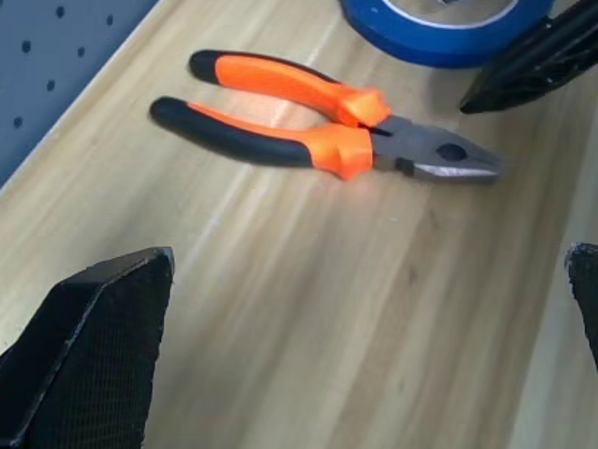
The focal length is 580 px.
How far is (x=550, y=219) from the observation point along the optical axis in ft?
0.776

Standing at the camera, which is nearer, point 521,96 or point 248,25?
point 521,96

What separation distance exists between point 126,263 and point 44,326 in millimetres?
21

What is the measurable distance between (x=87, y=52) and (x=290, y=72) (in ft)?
0.352

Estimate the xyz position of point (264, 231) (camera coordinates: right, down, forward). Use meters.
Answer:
(-0.015, 0.003, 0.245)

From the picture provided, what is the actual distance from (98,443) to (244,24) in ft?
0.889

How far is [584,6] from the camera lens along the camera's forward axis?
206 millimetres

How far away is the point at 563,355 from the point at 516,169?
0.083 meters

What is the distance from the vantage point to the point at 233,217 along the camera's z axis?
24.9 cm

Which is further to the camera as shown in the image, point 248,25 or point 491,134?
point 248,25

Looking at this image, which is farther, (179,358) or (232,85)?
(232,85)

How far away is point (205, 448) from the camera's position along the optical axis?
20.4 centimetres

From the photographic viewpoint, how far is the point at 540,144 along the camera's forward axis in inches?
10.04

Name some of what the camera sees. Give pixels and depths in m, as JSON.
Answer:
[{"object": "blue tape", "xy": [365, 2], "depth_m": 0.297}]

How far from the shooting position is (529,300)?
0.722ft

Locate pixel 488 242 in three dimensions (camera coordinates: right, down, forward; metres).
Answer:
(0.077, 0.007, 0.233)

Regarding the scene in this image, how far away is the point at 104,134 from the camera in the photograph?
0.913 ft

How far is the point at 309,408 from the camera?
207 mm
